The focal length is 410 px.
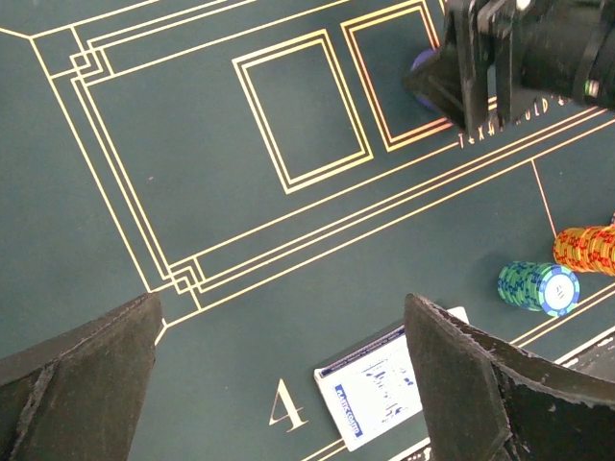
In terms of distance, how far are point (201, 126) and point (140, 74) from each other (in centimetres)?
5.4

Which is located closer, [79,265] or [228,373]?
[79,265]

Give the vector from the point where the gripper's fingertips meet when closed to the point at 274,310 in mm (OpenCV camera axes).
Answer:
(-17, 37, 176)

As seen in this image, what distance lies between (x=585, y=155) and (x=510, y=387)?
0.40 m

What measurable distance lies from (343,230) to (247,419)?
16.8 centimetres

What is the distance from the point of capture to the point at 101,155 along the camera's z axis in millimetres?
288

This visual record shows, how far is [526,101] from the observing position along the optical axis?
0.26 meters

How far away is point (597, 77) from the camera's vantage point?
8.26 inches

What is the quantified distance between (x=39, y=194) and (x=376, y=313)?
267mm

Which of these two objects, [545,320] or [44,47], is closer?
[44,47]

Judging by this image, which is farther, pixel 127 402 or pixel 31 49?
pixel 31 49

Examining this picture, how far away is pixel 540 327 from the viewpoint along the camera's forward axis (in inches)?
15.26

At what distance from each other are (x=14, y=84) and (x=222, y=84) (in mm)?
138

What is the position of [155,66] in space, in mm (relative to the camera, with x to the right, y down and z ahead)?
(-109, -117, 294)

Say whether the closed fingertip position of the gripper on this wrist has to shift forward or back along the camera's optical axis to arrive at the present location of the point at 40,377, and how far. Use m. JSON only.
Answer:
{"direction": "back", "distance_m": 0.070}

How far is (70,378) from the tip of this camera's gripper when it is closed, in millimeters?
74

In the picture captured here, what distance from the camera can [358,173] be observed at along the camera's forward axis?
1.100 feet

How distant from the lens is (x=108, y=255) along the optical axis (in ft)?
0.96

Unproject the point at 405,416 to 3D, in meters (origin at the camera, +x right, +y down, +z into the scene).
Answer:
(0.081, 0.152, 0.336)

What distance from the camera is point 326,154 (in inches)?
12.91

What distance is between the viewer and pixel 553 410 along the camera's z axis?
2.45 inches

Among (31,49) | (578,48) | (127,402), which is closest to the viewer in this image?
(127,402)

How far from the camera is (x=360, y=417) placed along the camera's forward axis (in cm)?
32.4

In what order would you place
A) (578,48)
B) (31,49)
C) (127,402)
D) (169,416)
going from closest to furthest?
(127,402) < (578,48) < (31,49) < (169,416)

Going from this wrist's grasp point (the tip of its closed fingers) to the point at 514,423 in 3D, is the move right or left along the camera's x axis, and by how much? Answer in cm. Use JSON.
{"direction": "right", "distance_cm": 4.6}

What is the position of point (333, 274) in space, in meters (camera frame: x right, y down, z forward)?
(0.021, 0.035, 0.334)

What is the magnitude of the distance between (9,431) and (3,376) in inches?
0.46
